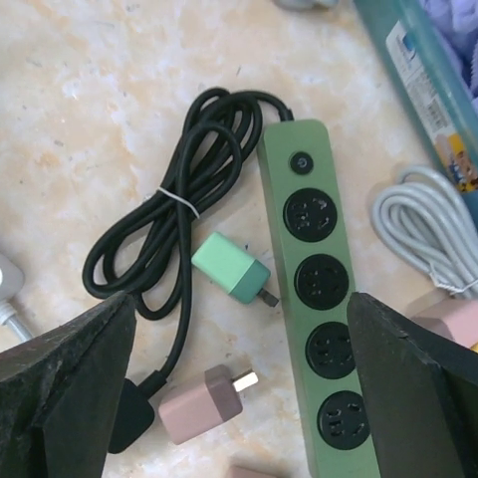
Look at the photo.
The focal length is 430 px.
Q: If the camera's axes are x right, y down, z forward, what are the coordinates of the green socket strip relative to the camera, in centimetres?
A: (4.0, 4.5, 28.2)
